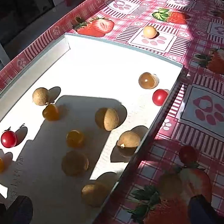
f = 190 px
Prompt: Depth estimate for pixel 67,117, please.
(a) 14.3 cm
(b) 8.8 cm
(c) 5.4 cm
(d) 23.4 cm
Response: d

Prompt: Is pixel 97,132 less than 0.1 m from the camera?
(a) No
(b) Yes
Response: a

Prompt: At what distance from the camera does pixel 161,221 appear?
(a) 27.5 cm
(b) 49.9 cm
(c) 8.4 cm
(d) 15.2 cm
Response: d

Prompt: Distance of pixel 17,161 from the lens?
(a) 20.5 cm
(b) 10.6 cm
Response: a

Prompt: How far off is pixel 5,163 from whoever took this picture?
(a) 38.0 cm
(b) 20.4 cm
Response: b

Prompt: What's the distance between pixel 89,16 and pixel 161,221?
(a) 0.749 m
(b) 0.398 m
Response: b

